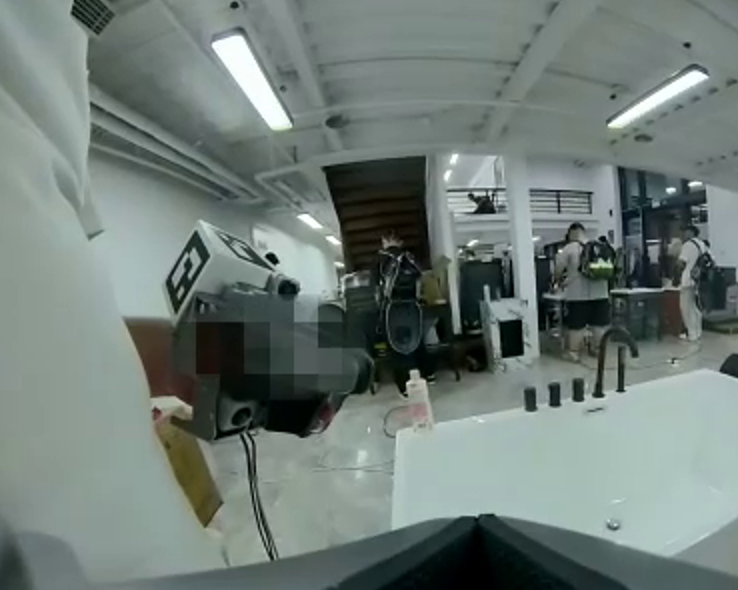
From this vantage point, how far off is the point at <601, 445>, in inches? 29.8
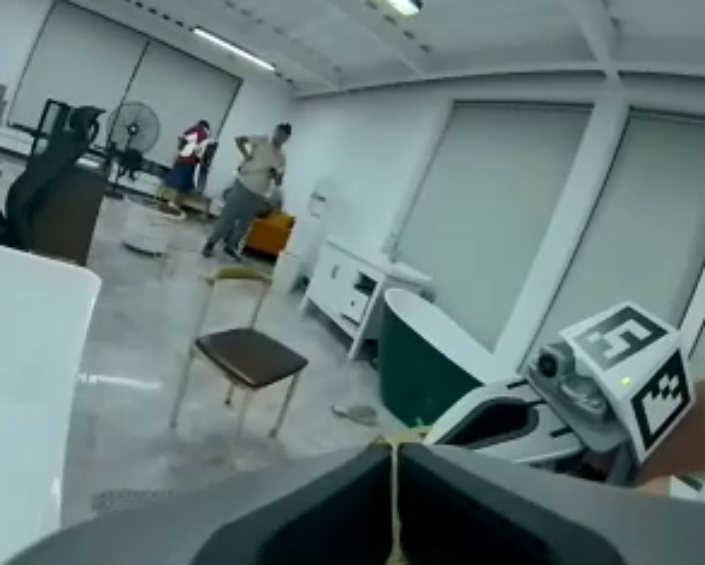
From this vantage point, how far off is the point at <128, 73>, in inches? 169.8
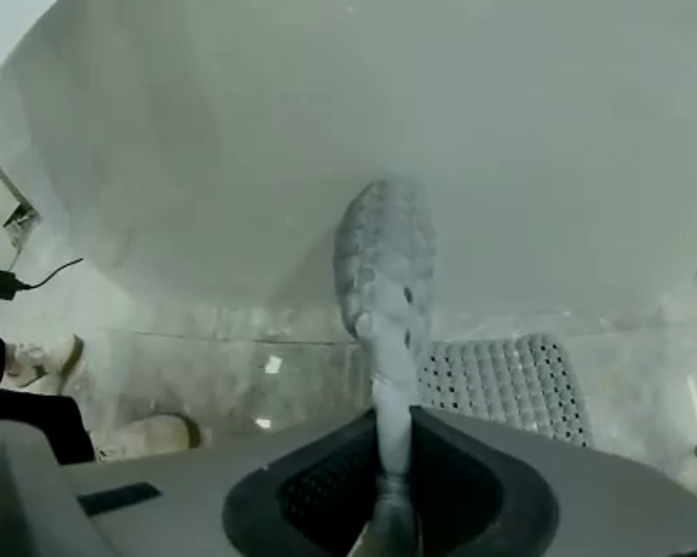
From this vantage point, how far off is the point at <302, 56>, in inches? 7.1
